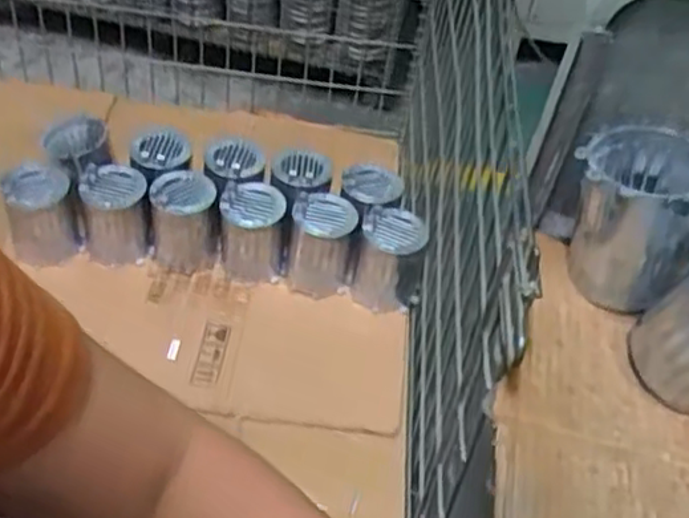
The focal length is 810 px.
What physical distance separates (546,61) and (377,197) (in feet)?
4.426

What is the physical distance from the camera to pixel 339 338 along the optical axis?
1207 millimetres

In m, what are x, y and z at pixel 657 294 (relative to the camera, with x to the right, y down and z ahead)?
(0.232, 0.026, 0.608)

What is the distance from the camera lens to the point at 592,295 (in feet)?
2.113

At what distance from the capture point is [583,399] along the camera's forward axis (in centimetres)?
57.0

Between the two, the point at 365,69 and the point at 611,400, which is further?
the point at 365,69

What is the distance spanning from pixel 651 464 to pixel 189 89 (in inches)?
63.01

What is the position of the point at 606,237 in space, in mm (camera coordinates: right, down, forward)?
(195, -16, 612)

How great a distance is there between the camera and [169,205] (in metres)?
1.046

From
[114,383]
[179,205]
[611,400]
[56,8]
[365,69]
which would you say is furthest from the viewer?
[365,69]

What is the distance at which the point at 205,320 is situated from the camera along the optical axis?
3.503 feet

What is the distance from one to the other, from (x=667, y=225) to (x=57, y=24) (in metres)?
1.441

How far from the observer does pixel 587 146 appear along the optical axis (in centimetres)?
60.4

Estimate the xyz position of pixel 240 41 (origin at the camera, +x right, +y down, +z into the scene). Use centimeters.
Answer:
(-25.1, -52.7, 197.2)

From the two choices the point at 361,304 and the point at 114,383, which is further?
the point at 361,304

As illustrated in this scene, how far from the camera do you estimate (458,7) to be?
1.076 m

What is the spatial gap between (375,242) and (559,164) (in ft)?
1.511

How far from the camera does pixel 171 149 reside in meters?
1.134

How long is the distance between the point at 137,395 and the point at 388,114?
1650 millimetres

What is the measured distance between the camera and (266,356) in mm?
1319

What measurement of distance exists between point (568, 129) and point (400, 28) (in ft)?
3.650

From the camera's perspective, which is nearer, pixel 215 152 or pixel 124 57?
pixel 215 152

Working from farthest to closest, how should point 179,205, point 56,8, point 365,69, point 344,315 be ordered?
1. point 365,69
2. point 56,8
3. point 344,315
4. point 179,205
